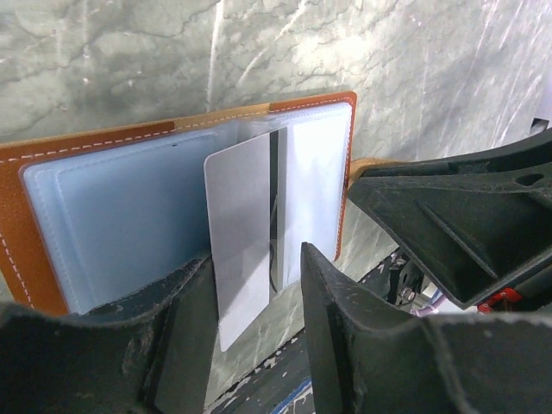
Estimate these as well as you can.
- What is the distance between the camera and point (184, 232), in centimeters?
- 13.1 centimeters from the camera.
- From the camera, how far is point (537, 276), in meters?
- 0.143 meters or so.
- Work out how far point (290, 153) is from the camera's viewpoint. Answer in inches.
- Depth: 5.9 inches.
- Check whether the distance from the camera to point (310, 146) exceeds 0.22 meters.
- No.
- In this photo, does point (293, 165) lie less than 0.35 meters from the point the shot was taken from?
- Yes.
